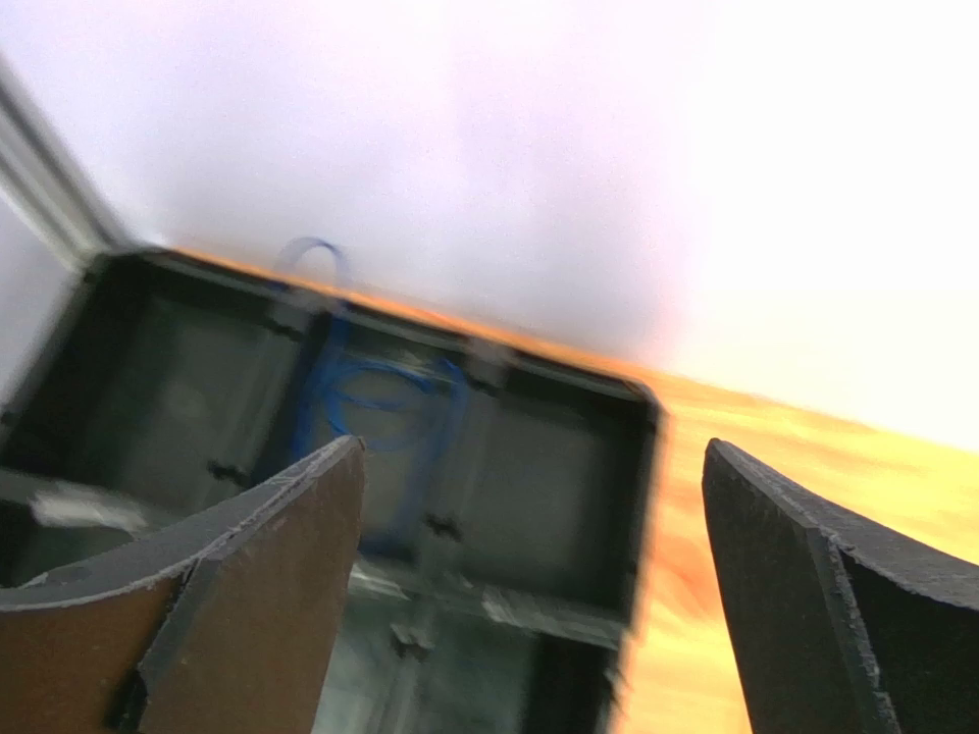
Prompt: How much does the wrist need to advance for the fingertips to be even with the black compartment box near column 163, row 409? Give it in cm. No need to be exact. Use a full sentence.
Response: The gripper's remaining advance to be level with the black compartment box near column 163, row 409 is 18 centimetres.

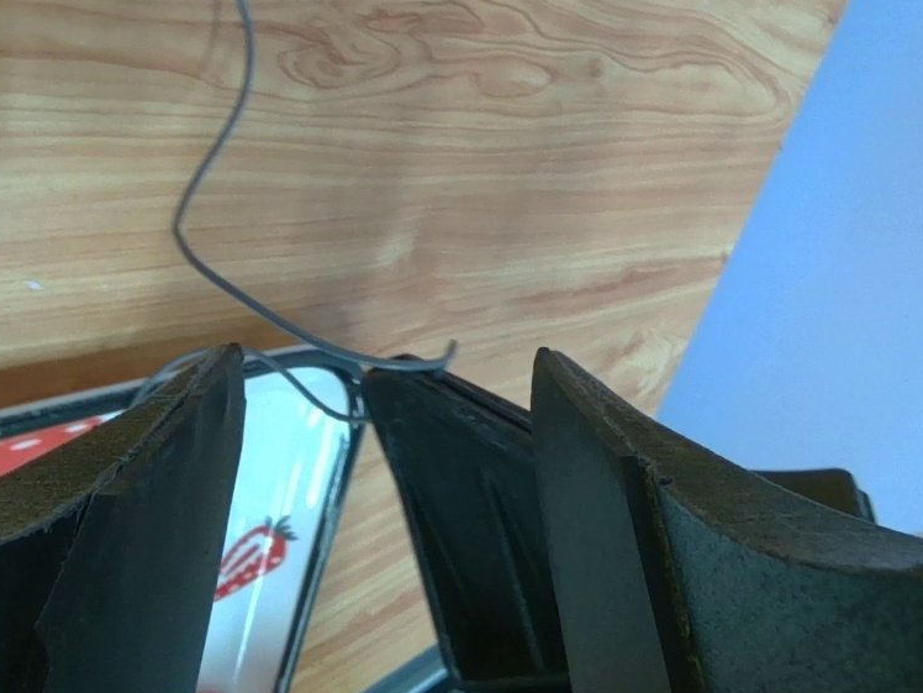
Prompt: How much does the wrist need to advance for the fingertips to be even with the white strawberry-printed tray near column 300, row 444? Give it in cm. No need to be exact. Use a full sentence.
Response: The gripper's remaining advance to be level with the white strawberry-printed tray near column 300, row 444 is 6 centimetres.

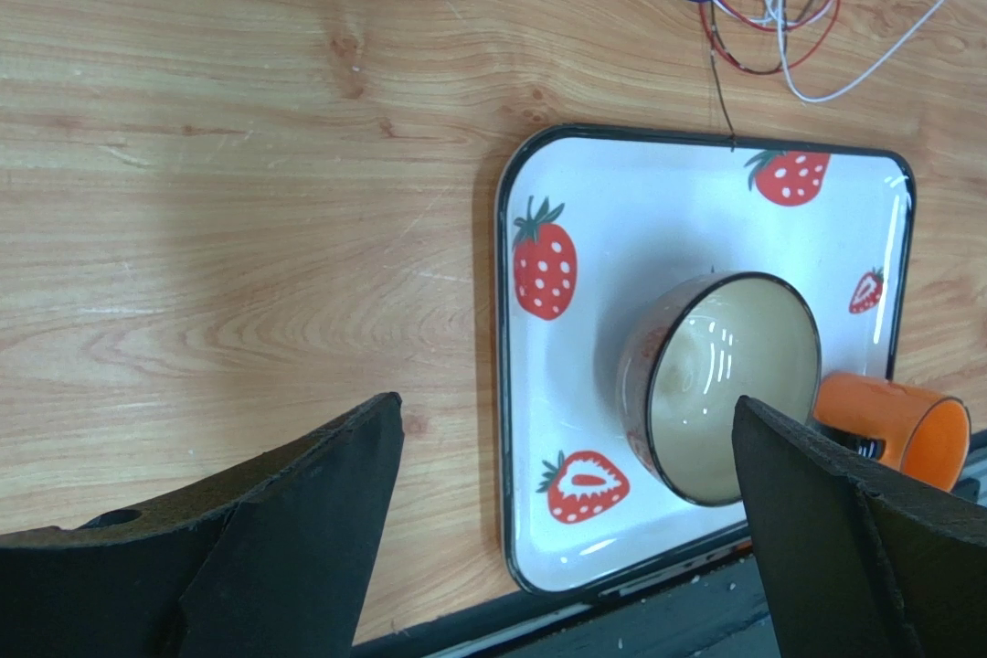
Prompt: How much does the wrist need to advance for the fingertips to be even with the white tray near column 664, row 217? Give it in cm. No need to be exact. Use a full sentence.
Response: The gripper's remaining advance to be level with the white tray near column 664, row 217 is 20 centimetres.

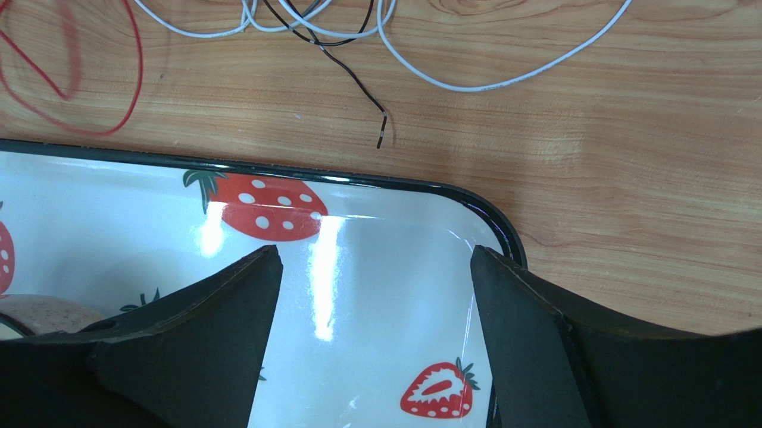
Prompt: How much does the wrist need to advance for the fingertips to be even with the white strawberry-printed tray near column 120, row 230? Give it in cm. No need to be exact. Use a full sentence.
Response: The gripper's remaining advance to be level with the white strawberry-printed tray near column 120, row 230 is 5 centimetres.

